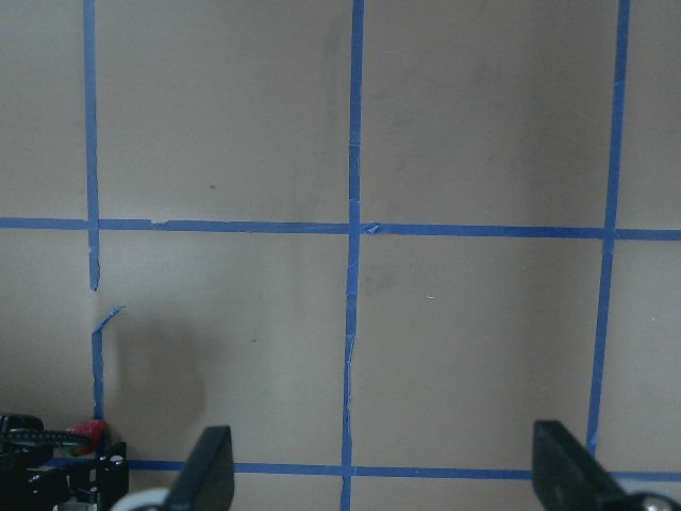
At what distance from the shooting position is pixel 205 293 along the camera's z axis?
467 millimetres

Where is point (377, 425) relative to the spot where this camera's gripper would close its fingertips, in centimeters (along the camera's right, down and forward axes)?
(2.2, 10.6, 32.1)

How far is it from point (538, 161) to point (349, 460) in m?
0.337

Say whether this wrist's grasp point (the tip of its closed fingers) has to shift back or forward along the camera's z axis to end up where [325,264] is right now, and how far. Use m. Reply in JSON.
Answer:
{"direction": "forward", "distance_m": 0.302}

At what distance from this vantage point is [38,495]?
1.144ft

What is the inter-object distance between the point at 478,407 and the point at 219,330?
0.260m

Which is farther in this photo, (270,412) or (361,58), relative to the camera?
(270,412)

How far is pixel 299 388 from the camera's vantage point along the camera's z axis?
478 mm

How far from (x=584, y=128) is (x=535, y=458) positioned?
382mm

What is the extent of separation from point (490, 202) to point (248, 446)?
0.330m

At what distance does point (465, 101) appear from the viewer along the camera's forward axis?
17.40 inches

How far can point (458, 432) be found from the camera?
48.1cm

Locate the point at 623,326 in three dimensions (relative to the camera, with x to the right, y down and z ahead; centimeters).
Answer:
(26.5, 6.5, 46.6)

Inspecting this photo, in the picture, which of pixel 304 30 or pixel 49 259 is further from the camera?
pixel 49 259

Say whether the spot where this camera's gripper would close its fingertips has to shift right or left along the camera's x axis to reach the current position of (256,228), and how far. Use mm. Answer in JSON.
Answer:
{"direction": "left", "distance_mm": 91}

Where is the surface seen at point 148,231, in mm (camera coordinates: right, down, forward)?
(-180, -24, 461)

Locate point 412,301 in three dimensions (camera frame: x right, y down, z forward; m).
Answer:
(0.066, 0.042, 0.466)

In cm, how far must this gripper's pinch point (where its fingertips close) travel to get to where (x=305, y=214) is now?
31.5

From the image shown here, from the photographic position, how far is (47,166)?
0.454 m

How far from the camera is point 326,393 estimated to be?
47.8 centimetres

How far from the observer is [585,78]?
438mm

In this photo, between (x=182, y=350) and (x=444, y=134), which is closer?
(x=444, y=134)

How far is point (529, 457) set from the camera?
0.483 meters

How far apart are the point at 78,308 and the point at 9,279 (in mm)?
71

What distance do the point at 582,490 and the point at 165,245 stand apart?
0.417 metres
